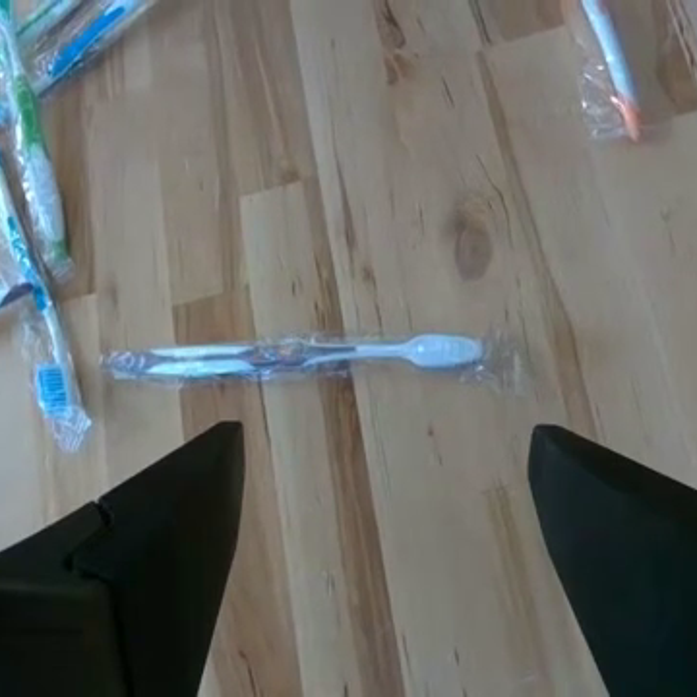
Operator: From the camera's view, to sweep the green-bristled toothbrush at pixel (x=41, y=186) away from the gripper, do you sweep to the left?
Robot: Yes.
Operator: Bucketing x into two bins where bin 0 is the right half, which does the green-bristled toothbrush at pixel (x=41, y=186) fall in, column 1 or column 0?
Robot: Column 1.
